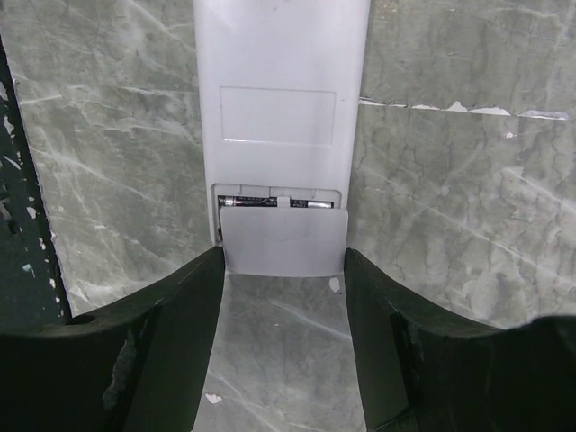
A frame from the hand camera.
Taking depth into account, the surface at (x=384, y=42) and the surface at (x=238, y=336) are 0.151 m apart.
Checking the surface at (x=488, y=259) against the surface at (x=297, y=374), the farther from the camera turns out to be the surface at (x=297, y=374).
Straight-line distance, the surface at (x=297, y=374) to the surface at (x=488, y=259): 0.116 m.
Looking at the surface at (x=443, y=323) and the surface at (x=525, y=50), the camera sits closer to the surface at (x=443, y=323).
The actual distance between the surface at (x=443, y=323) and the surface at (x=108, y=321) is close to 0.070 m.
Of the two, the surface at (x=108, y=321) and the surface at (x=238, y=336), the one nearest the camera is the surface at (x=108, y=321).
